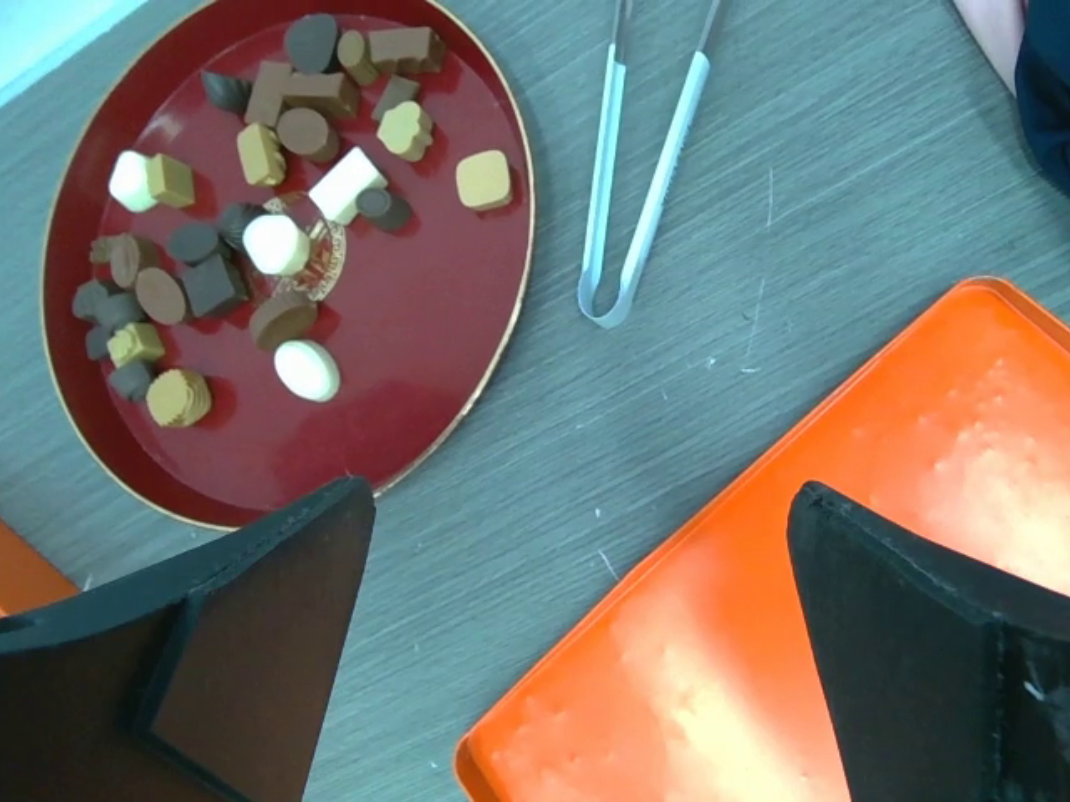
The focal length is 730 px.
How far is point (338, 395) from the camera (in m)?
0.378
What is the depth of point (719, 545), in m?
0.322
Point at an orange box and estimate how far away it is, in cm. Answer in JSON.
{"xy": [988, 433], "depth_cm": 29.8}
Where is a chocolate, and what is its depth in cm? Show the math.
Position in the image: (285, 318)
Opposite edges: (250, 335), (315, 302)
Apparent span = √((315 - 250)² + (335 - 302)²) = 73 px
Real span ≈ 3.6 cm
Depth = focal length · real span / apparent span = 730 · 3.6 / 73 = 36.0 cm
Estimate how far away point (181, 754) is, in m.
0.081
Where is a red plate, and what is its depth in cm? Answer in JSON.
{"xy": [422, 284], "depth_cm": 37.2}
